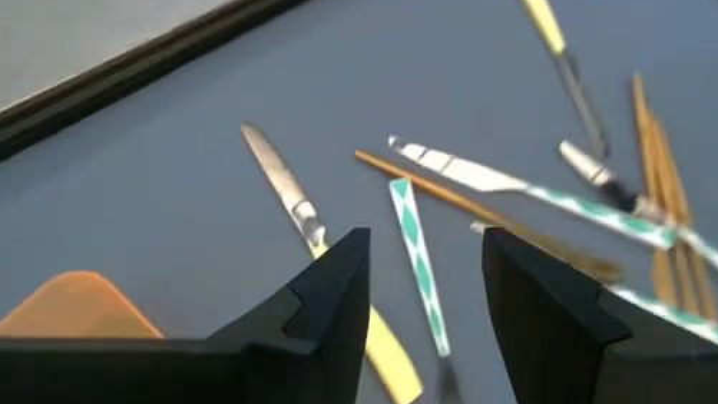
Need the left-right offset of the gold knife at (386, 353) wrt the fingertips. In inches, please.

left by 0.3 inches

How far away from the fingertips is the green-and-white diamond-patterned handle at (401, 189)?
A: 6.1 inches
B: 12.1 inches
C: 8.6 inches

C

Vertically, in the gripper's view, how far is the gold knife at (386, 353) from the jaws' center line?
A: up by 5.9 inches
B: down by 5.9 inches

B

How far past the fingertips, in the pointing direction, is the gold knife at (386, 353)?
A: 3.1 inches
B: 5.1 inches

B

